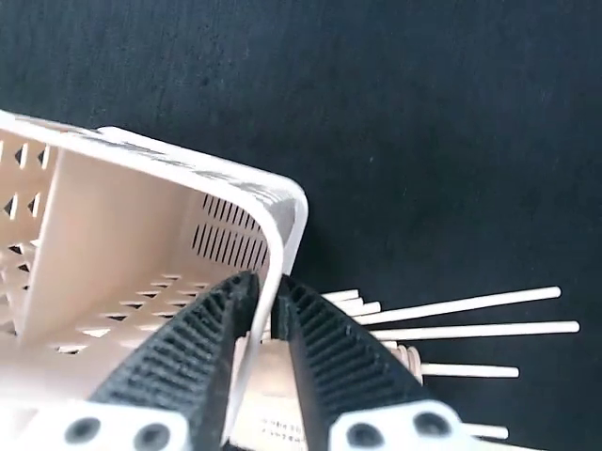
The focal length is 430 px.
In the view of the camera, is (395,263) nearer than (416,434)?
No

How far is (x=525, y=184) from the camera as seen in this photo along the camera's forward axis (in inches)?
10.17

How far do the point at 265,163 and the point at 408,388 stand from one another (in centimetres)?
19.6

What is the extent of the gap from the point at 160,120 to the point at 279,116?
7.5 cm

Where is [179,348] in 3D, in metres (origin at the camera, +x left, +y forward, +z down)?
(0.026, 0.097, 0.029)

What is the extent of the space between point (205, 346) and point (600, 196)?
26.0cm

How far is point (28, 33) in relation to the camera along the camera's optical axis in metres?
0.270

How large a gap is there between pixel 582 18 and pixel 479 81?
71 mm

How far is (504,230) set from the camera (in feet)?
0.853

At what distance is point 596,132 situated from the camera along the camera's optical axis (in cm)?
25.4

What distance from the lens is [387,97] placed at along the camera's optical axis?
10.27 inches

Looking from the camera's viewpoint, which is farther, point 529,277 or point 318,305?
point 529,277

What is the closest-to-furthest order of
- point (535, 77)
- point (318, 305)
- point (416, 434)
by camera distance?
point (416, 434) → point (318, 305) → point (535, 77)

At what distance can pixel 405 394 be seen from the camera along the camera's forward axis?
0.088m

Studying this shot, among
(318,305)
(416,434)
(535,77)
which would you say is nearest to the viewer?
(416,434)

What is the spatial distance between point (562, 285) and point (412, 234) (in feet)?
0.311

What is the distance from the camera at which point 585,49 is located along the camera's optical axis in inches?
9.95

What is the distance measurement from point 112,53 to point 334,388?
256mm

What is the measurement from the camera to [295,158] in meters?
0.266

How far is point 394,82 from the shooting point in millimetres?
260

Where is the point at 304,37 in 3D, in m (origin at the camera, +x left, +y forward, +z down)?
(-0.005, 0.262, -0.112)

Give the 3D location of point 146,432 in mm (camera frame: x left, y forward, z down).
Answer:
(26, 74, 37)

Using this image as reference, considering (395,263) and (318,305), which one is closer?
(318,305)
